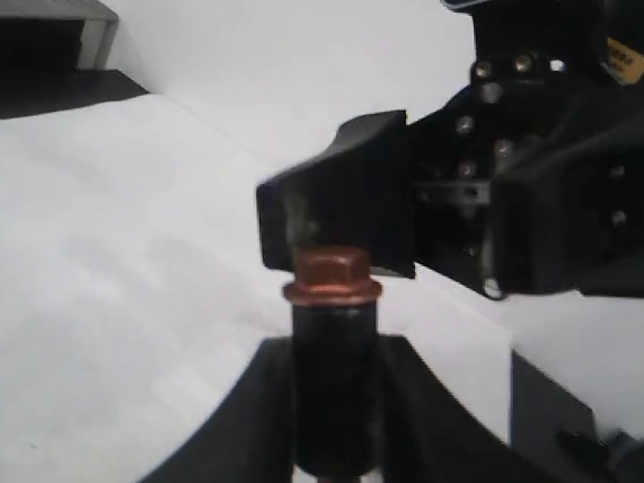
What depth does the camera see the black sleeve at (329,410) at?
Answer:
108 mm
Determine the additional camera distance of pixel (305,139) over the bolt at (329,279).
Answer:
572 mm
what is distance of pixel (394,172) to the camera
Answer:
183 mm
What distance is there between the bolt at (329,279) and the black sleeve at (329,410)?
Answer:
25 mm
For this photo, is pixel (62,395) or pixel (364,112) closer to the camera?
Answer:
Pixel (62,395)
Distance of pixel (364,112) relative to pixel (403,441)?
Answer:
582 mm
Who's closer to the camera, pixel (421,345) or pixel (403,441)?
Answer:
Pixel (403,441)
What distance is pixel (461,82) from the camera at?
Answer:
582 mm
